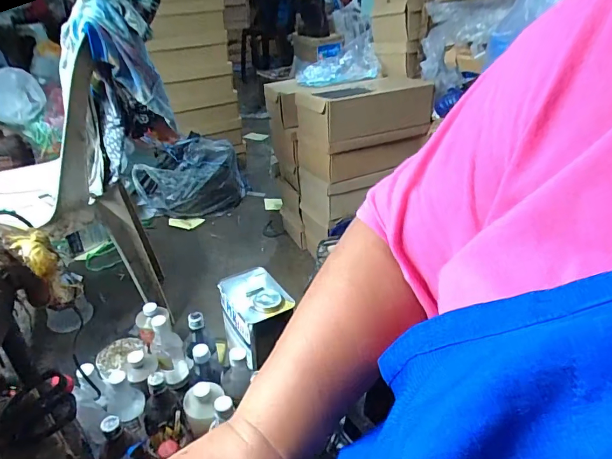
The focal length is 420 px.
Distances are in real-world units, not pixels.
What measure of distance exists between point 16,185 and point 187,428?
711 mm

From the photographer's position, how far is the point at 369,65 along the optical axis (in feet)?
4.245

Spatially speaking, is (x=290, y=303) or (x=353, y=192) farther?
(x=353, y=192)

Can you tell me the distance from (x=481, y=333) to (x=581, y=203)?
0.196 feet

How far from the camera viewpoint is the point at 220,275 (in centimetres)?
130.6

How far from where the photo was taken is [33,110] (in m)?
1.380

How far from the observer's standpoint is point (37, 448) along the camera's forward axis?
17.54 inches

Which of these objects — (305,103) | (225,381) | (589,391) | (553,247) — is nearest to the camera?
(589,391)

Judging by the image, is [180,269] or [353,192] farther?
[180,269]

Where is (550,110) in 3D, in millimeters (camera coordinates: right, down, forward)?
(100, -49, 183)

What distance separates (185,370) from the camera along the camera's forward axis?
88.2 centimetres

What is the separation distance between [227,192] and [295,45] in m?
1.359

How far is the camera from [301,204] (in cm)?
126.0

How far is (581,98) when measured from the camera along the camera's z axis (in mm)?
175

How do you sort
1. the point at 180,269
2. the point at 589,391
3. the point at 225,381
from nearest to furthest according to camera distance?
1. the point at 589,391
2. the point at 225,381
3. the point at 180,269

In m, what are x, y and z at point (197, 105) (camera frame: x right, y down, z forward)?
(-0.442, -0.506, 1.683)

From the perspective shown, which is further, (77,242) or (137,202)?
(137,202)

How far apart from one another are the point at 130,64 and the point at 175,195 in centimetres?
77.2

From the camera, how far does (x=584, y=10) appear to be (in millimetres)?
183

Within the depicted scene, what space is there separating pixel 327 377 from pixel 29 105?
1.550 m

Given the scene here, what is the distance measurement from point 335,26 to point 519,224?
241.1 centimetres

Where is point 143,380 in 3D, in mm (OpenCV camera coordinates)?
(-307, 284, 767)

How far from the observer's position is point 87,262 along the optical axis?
1.312 meters
